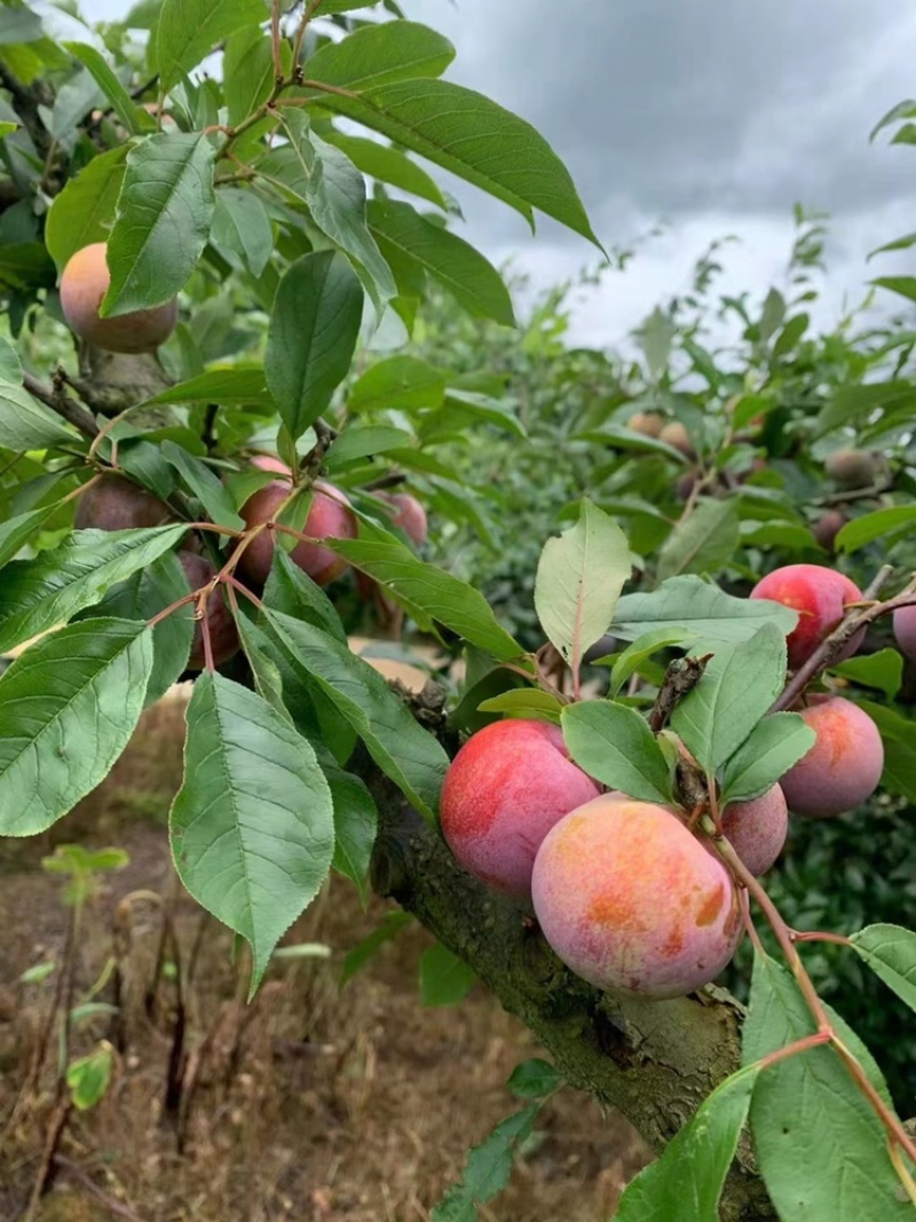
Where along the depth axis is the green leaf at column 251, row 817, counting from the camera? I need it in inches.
Around 13.8 in.
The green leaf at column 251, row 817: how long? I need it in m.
I'd put the green leaf at column 251, row 817 at 0.083 m.
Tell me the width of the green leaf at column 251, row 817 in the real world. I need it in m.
roughly 0.043 m
